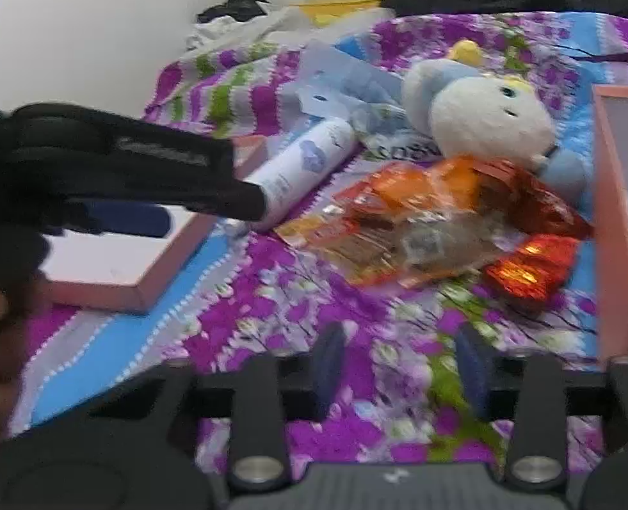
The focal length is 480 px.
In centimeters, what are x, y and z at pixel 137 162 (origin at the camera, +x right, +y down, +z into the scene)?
(-6.0, -3.0, 15.1)

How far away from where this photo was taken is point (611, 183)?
0.251m

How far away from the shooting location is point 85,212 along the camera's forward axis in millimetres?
225

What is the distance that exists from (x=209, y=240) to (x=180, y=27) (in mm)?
1738

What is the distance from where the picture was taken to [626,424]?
59 millimetres

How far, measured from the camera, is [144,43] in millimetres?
1692

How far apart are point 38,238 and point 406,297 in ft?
0.894

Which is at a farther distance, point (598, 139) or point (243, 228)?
point (243, 228)

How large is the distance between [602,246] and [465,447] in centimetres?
17.4

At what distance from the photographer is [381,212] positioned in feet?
1.498

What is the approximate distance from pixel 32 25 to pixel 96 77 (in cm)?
34.1

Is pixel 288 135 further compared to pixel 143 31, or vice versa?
pixel 143 31

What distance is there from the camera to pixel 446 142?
450mm

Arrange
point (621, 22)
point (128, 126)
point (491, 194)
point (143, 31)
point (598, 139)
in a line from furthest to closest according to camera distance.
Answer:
point (143, 31) > point (621, 22) > point (491, 194) > point (598, 139) > point (128, 126)

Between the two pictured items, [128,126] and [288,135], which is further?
[288,135]

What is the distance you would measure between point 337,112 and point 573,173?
0.331 metres

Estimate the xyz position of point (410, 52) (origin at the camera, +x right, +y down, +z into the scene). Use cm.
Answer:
(14.9, -32.8, 71.0)

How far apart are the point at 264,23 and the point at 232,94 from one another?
1.988 feet

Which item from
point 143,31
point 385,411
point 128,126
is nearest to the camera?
point 128,126

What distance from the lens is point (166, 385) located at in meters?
0.084

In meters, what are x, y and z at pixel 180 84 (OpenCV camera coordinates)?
(-0.328, -0.393, 1.049)

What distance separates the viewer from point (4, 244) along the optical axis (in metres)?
0.152

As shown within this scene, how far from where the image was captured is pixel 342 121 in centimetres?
61.0
